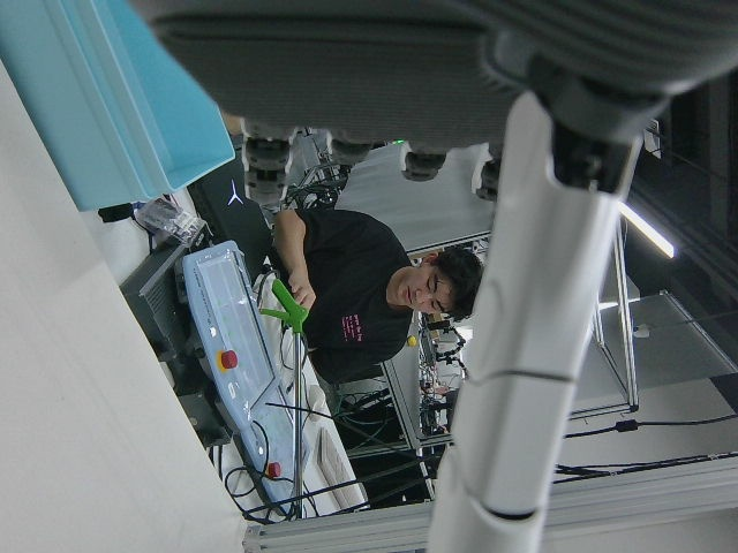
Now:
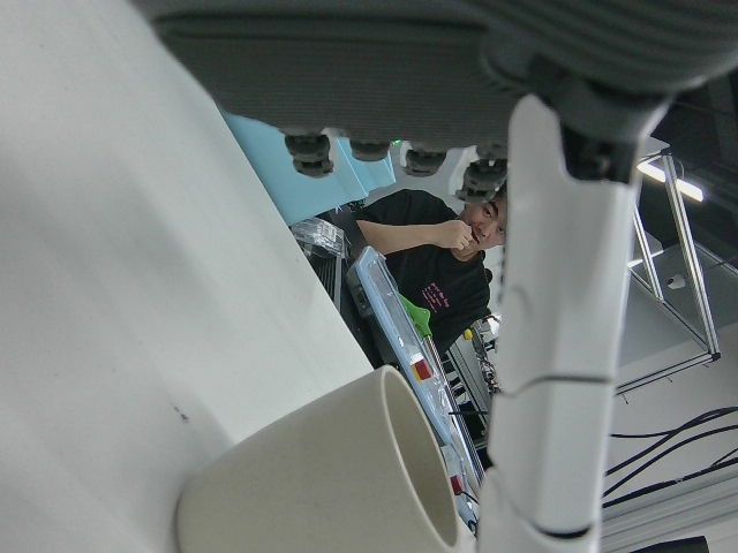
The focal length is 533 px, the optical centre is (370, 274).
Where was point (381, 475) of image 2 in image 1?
out of view
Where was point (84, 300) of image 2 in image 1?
out of view
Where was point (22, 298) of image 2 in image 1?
out of view
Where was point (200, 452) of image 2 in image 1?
out of view
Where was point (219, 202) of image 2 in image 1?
out of view
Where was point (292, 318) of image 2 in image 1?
[27, 290]
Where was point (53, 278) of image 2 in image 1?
out of view
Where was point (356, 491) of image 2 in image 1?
out of view
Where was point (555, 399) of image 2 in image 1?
moved
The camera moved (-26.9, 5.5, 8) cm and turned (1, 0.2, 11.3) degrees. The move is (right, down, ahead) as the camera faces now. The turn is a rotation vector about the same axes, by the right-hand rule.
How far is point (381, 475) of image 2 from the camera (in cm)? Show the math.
In image 1: out of view, so can't triangulate
Estimated depth: about 19.1 cm
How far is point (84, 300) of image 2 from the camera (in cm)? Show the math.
In image 1: out of view, so can't triangulate
Estimated depth: about 23.3 cm
